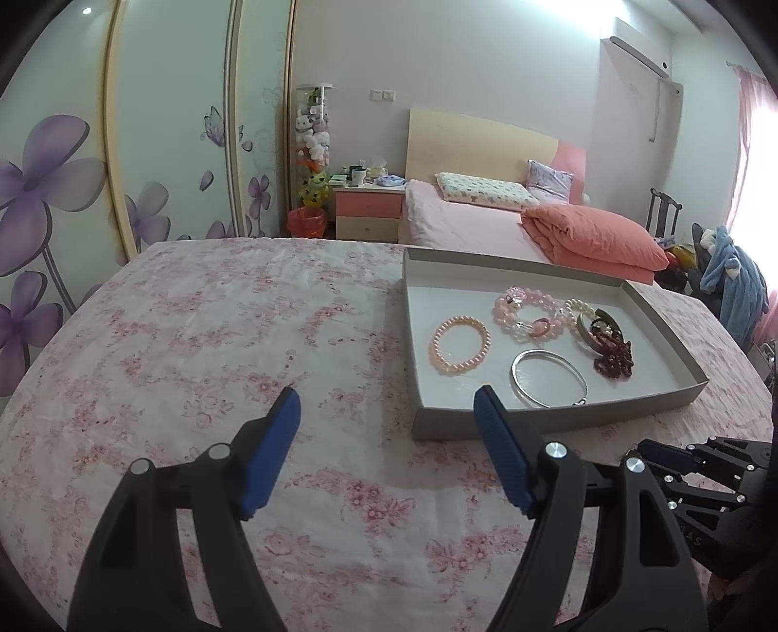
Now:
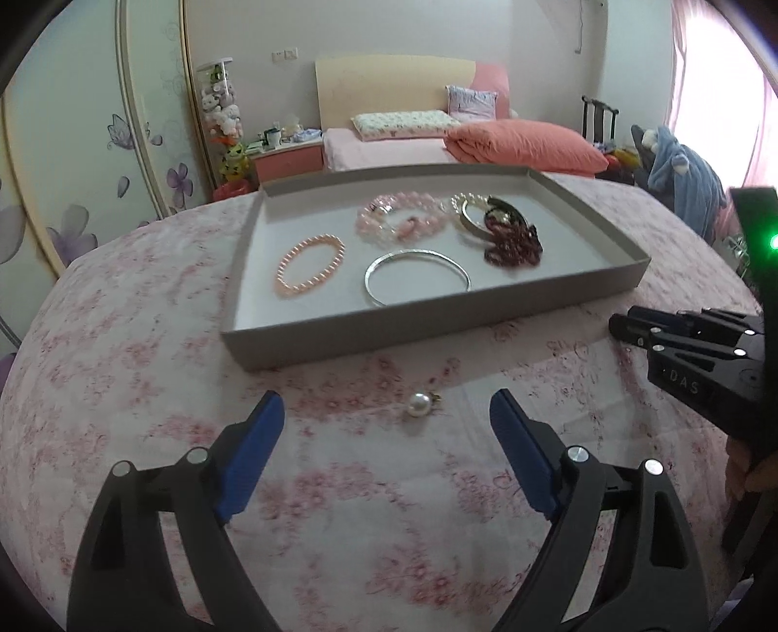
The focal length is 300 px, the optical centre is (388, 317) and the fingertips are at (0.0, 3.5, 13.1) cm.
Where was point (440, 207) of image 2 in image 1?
[561, 311]
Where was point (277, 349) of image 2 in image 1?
[456, 428]
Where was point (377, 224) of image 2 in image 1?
[514, 317]
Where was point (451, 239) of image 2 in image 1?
[568, 343]
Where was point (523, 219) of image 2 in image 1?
[621, 333]
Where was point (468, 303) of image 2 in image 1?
[591, 411]
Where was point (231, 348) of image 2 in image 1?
[416, 419]
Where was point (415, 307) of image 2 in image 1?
[561, 412]
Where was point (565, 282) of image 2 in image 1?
[654, 399]
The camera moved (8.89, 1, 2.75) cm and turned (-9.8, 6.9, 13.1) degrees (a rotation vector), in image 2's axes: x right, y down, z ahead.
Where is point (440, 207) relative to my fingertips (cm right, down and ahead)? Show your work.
Match in image 1: (561, 311)
Lens distortion: too large to triangulate
Depth ~ 26.9 cm
Right of the camera ~ 5.0 cm
Down from the camera ~ -10.5 cm
Offset = (right, down, depth) - fingertips = (5.0, -10.5, 26.9) - (0.0, 3.5, 13.1) = (5.0, -14.0, 13.8) cm
Between the fingers? no
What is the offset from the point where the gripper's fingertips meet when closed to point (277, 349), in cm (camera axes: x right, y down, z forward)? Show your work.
Match in image 1: (456, 428)
Lens distortion: too large to triangulate
Depth ~ 14.7 cm
Right of the camera ~ -5.7 cm
Down from the camera ~ 1.7 cm
Offset = (right, down, depth) - fingertips = (-5.7, 1.7, 14.7) - (0.0, 3.5, 13.1) = (-5.7, -1.8, 1.6) cm
Between the fingers? no
